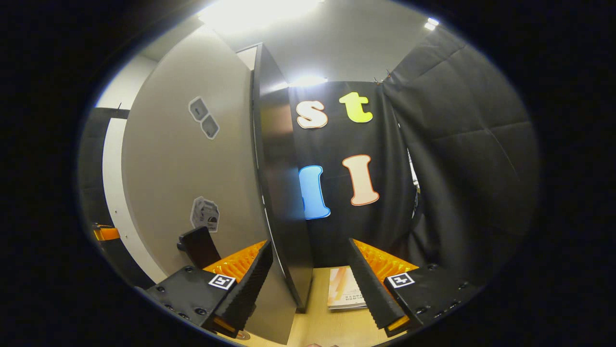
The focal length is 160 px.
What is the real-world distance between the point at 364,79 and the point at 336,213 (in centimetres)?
109.7

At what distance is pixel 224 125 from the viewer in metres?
0.192

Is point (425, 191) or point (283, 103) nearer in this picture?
point (283, 103)

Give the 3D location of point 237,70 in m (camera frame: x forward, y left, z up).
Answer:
(0.209, 0.144, 0.240)

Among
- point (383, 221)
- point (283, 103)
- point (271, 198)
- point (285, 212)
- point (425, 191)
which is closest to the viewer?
point (271, 198)

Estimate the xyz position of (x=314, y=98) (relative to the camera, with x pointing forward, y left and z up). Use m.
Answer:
(0.826, -0.031, 0.546)

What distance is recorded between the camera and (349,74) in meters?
0.901

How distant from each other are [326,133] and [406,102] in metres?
0.512

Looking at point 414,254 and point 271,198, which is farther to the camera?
point 414,254

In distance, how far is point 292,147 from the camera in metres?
0.539

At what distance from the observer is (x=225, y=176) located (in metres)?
0.190

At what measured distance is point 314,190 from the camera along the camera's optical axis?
731mm

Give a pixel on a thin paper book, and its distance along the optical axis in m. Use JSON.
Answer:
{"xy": [344, 289], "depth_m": 0.442}

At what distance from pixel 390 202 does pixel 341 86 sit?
88.7cm

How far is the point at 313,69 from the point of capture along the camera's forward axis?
3.095 ft

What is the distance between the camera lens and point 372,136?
2.687 ft

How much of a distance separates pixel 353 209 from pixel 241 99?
0.764 metres

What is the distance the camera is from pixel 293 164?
52.7 cm
